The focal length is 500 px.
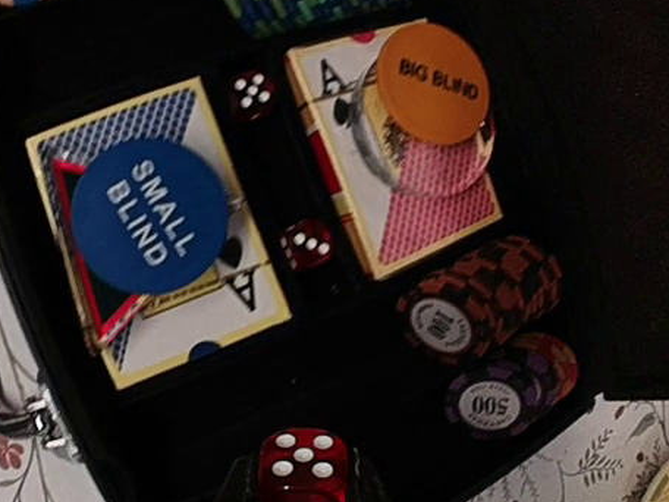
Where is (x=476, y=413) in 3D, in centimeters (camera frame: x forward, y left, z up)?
(20.2, -6.1, -6.9)

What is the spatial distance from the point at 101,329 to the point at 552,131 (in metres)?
0.189

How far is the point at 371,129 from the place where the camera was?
0.584 ft

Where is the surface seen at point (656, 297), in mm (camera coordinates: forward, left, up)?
(189, -142, -22)

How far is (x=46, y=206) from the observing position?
0.142 metres

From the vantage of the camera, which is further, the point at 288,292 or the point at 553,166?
the point at 553,166

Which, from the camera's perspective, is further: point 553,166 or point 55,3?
point 553,166

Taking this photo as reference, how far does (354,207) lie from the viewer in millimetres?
180

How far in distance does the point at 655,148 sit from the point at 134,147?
19.3 cm

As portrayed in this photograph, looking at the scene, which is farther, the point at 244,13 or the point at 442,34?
the point at 442,34

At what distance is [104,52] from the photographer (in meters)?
0.159

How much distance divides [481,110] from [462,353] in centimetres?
9.4

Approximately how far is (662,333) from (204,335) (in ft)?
0.636

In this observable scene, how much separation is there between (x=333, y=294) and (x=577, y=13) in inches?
5.87

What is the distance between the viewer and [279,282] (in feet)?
0.570

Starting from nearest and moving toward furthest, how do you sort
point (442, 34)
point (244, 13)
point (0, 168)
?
point (0, 168) → point (244, 13) → point (442, 34)

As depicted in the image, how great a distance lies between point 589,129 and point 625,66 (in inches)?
1.24

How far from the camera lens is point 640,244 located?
18.8 centimetres

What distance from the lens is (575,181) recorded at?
7.82 inches

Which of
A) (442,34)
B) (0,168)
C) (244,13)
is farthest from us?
(442,34)

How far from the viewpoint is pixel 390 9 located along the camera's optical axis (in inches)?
7.42

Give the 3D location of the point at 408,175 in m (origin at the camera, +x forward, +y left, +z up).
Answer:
(0.183, -0.028, 0.028)

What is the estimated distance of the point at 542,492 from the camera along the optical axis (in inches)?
9.59
